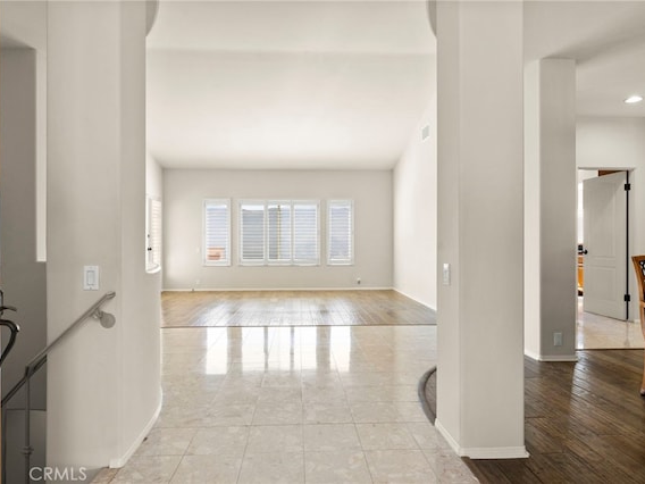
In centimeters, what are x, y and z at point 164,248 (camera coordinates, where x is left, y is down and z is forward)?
(394, 16, 993)

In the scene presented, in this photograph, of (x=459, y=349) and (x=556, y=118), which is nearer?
(x=459, y=349)

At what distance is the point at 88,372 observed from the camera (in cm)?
220

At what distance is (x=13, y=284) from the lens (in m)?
3.43

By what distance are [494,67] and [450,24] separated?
1.31ft

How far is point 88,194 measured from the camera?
2.22 meters

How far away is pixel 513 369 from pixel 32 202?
13.1 feet

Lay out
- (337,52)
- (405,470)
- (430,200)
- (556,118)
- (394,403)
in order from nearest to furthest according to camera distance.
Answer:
(405,470) → (394,403) → (556,118) → (337,52) → (430,200)

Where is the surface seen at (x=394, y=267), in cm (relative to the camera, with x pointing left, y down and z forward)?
(-183, 65, 1024)

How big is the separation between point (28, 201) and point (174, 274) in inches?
264

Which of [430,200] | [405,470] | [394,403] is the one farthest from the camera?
[430,200]

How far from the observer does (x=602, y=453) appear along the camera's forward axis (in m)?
2.35

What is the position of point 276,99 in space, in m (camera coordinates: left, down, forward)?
(0.80, -2.48, 6.99)

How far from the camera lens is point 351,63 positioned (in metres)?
6.04

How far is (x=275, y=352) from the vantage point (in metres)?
4.48

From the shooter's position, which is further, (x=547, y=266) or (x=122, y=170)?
(x=547, y=266)

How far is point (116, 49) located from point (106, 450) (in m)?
2.23

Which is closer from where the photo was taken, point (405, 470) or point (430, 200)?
point (405, 470)

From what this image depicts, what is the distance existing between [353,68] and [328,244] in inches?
194

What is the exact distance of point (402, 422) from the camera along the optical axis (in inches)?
109

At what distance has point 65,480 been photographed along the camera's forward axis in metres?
2.18

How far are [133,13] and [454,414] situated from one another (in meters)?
3.11

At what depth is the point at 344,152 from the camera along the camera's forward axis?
30.5ft
